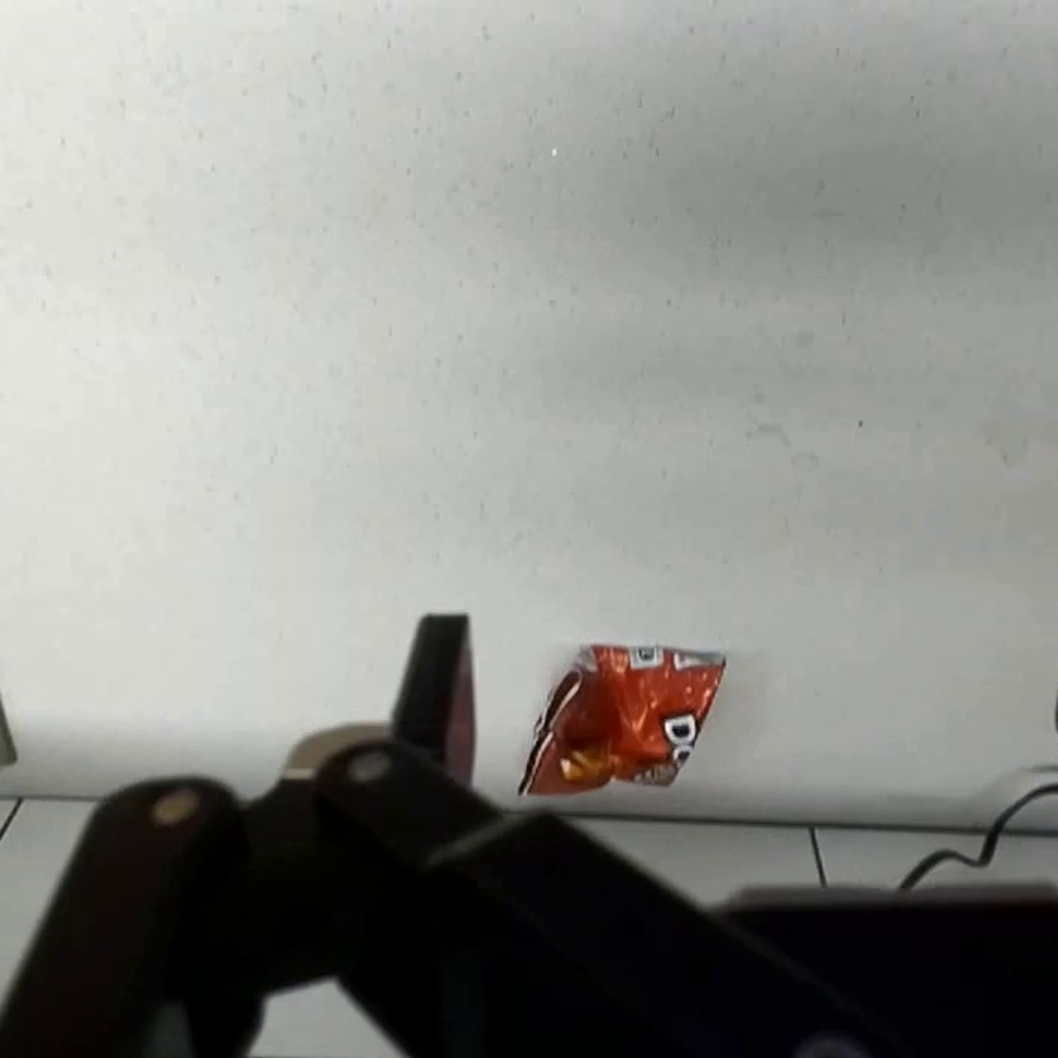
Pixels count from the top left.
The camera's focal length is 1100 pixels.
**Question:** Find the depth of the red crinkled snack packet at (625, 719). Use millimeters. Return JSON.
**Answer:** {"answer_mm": 723}

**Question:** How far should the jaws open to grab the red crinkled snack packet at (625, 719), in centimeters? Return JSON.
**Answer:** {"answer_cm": 10.8}

